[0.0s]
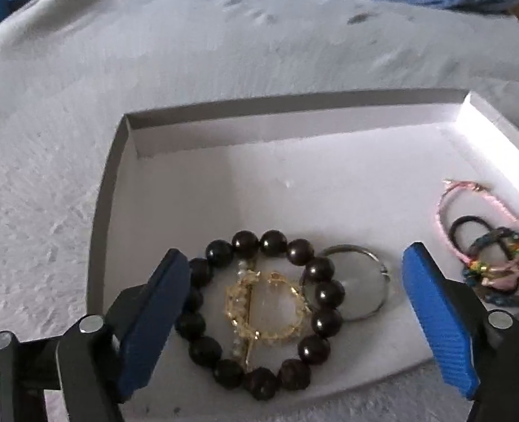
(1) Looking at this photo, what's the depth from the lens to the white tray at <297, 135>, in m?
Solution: 0.253
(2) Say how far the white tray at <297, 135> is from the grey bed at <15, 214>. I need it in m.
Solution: 0.214
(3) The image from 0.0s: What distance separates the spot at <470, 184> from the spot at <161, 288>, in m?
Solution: 0.223
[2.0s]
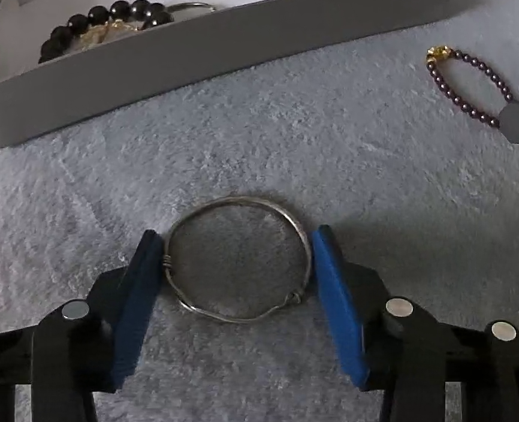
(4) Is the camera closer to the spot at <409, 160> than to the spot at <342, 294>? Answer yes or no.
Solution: No.
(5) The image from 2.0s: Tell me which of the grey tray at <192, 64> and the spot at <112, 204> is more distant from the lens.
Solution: grey tray at <192, 64>
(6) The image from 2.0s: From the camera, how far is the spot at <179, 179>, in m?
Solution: 0.136
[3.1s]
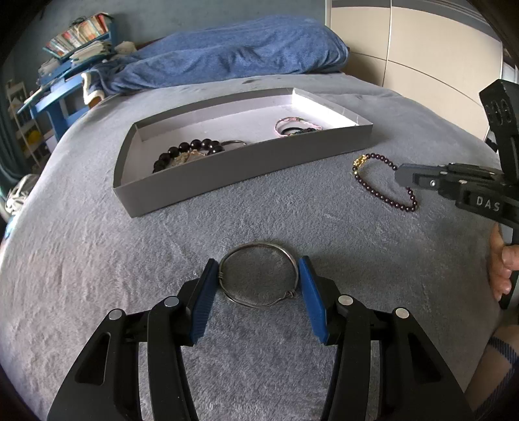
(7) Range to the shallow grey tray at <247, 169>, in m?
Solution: 0.172
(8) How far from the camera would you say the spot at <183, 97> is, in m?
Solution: 0.454
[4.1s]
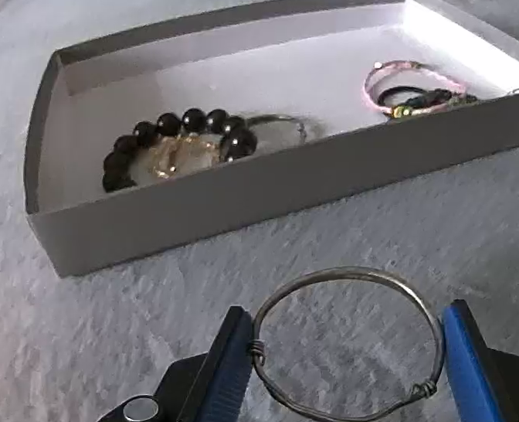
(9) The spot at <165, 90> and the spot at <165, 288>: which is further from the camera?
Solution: spot at <165, 90>
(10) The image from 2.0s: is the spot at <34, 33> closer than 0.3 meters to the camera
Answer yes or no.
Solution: Yes.
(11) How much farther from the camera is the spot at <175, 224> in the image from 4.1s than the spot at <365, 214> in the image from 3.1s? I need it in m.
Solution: 0.044
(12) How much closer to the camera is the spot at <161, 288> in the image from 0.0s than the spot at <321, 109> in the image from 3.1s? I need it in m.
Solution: 0.188
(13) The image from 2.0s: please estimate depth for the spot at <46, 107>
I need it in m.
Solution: 0.134
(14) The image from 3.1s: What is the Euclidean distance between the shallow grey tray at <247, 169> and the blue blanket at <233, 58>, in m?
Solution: 0.894
